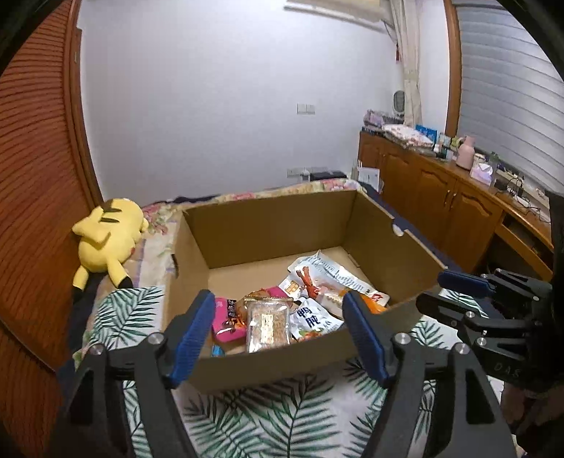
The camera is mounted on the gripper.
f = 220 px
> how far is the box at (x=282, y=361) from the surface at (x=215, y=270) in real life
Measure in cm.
24.8 cm.
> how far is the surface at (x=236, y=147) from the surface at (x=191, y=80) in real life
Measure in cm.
71.6 cm.
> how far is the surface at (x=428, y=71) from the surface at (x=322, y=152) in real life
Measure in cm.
138.1 cm.
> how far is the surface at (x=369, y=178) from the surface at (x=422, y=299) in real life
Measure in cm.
199.7 cm.
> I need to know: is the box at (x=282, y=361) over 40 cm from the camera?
No.
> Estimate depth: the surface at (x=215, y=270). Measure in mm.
384 mm.
